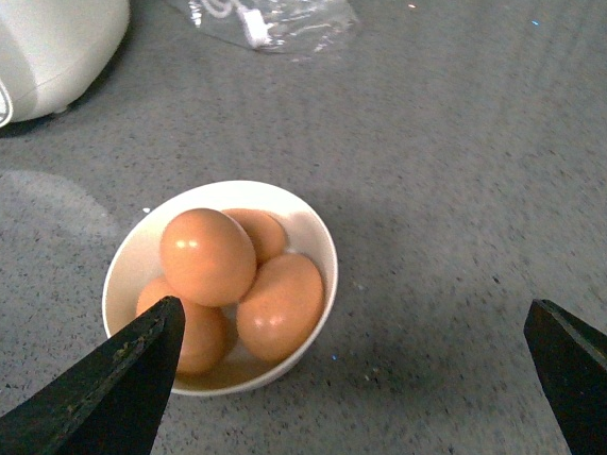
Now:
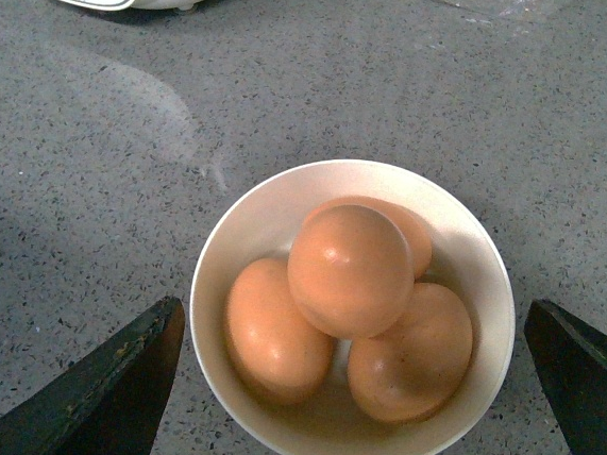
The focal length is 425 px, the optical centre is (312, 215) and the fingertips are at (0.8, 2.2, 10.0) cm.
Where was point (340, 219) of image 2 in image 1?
[185, 219]
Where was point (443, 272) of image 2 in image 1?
[295, 244]
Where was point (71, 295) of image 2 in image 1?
[13, 362]
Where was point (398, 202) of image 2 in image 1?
[251, 206]
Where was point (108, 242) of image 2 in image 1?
[36, 312]
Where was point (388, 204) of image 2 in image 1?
[244, 209]
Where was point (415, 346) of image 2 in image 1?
[274, 294]
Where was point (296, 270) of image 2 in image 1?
[164, 266]
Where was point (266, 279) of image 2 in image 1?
[159, 287]
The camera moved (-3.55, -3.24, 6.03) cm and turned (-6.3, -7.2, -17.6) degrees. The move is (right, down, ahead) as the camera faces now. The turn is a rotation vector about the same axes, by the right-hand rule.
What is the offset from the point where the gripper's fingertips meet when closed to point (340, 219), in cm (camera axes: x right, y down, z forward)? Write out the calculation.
Match in image 1: (185, 219)
Lens distortion: small
Corrected for the turn = (185, 219) rotated by (6.3, 7.2, 17.6) degrees = (251, 143)
Shift in x = 251 - 340 = -89 px
Pixels from centre = 251 - 312 = -61 px
Depth = (focal length * move right - pixels from centre * move ahead) / shift = (425 * (-3.55) - (-61) * 6.03) / (-89) = (-1508.75 - (-367.83)) / (-89) = -1140.92 / (-89) = 12.8 cm
Right of the camera = (x - centre x) * depth / focal length = (340 - 312) * 12.8 / 425 = 0.8 cm
Down from the camera = (y - centre y) * depth / focal length = (219 - 215) * 12.8 / 425 = 0.1 cm
From the fingertips = (right, down, depth) - fingertips = (0.8, 0.1, 12.8) - (0.8, 2.2, 10.0) = (0.0, -2.1, 2.8) cm
Would the fingertips close on that exact spot? no
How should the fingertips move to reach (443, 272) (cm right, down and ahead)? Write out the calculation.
Match in image 1: (295, 244)
Lens distortion: small
Corrected for the turn = (295, 244) rotated by (6.3, 7.2, 17.6) degrees = (347, 200)
Shift in x = 347 - 443 = -96 px
Pixels from centre = 347 - 312 = 35 px
Depth = (focal length * move right - pixels from centre * move ahead) / shift = (425 * (-3.55) - 35 * 6.03) / (-96) = (-1508.75 - 211.05) / (-96) = -1719.8 / (-96) = 17.9 cm
Right of the camera = (x - centre x) * depth / focal length = (443 - 312) * 17.9 / 425 = 5.5 cm
Down from the camera = (y - centre y) * depth / focal length = (272 - 215) * 17.9 / 425 = 2.4 cm
From the fingertips = (right, down, depth) - fingertips = (5.5, 2.4, 17.9) - (0.8, 2.2, 10.0) = (4.7, 0.2, 7.9) cm
Would the fingertips close on that exact spot? no
